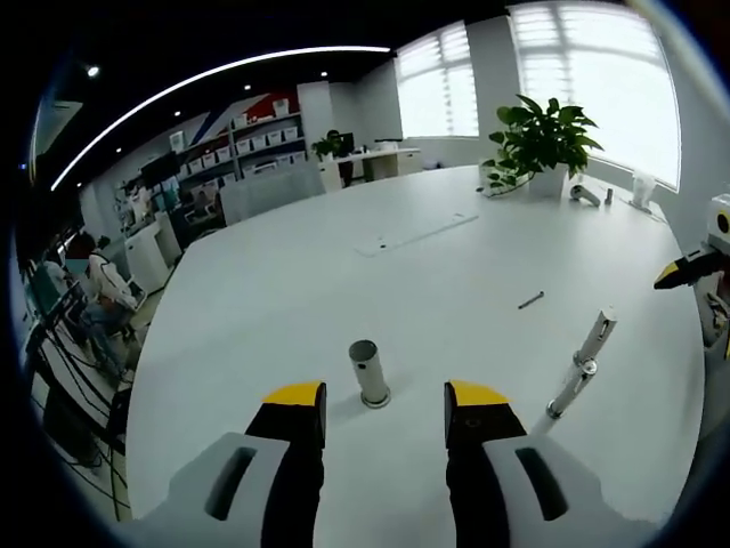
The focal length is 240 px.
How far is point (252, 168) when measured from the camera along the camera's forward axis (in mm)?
3809

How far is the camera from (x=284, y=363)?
22.7 cm

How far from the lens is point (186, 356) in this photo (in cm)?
23.4

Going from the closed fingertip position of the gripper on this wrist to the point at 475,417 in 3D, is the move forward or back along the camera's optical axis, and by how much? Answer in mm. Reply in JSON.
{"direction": "back", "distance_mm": 41}

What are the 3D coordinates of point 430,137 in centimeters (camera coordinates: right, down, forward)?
(72.4, -207.5, 305.9)

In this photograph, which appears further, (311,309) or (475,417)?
(311,309)

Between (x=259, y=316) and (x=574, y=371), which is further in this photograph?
(x=259, y=316)

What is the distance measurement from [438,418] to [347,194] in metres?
0.80

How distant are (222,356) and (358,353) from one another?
7.88 inches

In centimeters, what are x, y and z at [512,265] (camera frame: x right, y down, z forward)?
(19.9, -2.1, 32.8)

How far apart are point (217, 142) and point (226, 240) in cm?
451.3

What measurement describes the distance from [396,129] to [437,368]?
438.6 cm

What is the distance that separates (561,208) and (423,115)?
3.37m

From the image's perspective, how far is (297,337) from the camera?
0.845ft

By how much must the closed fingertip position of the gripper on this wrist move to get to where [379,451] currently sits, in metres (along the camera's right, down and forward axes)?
(-0.005, 0.069, 0.030)

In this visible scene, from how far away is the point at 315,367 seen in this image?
8.71 inches

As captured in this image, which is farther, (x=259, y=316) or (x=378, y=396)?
(x=259, y=316)

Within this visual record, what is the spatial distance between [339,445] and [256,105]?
17.842 feet

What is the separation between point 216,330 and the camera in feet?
0.91

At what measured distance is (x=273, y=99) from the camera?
11.503 ft

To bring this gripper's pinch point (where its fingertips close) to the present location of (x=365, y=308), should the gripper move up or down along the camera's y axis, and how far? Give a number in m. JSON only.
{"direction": "up", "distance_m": 0.023}

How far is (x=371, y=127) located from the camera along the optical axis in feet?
13.81

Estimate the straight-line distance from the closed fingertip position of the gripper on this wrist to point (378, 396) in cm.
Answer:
7.0

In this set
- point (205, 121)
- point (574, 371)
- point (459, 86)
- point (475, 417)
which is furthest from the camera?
point (205, 121)

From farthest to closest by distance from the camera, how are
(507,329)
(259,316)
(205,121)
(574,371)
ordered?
(205,121)
(259,316)
(507,329)
(574,371)

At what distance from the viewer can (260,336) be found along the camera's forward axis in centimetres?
26.4

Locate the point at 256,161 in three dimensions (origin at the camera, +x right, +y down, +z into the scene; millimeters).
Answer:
(-2394, -2251, 3781)
